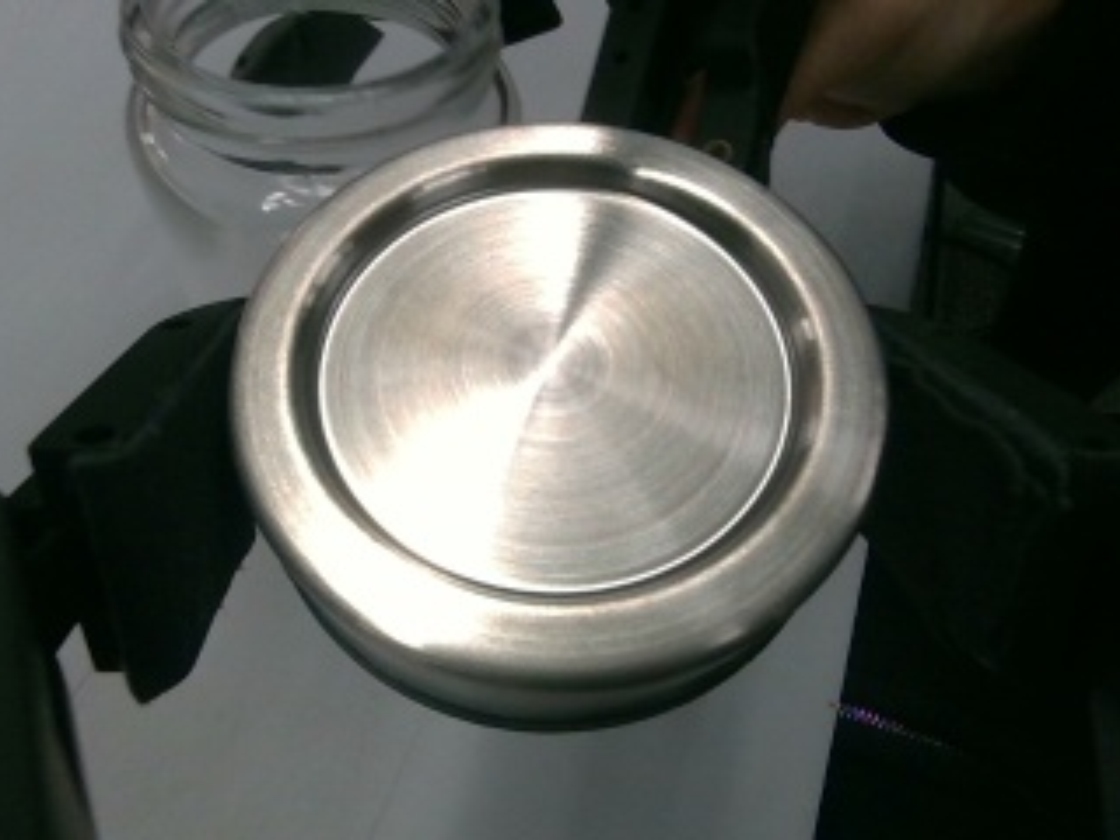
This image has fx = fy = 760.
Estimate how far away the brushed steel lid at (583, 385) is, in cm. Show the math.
Actual size: about 7.2 cm
Opposite edges: (336, 633), (771, 197)
Size in pixels = sqrt((771 - 336)^2 + (633 - 197)^2) = 616 px
Depth = focal length * actual size / size in pixels = 760 * 7.2 / 616 = 8.9 cm
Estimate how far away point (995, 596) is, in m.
0.076
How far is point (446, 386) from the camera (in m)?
0.088
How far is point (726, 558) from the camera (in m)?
0.075
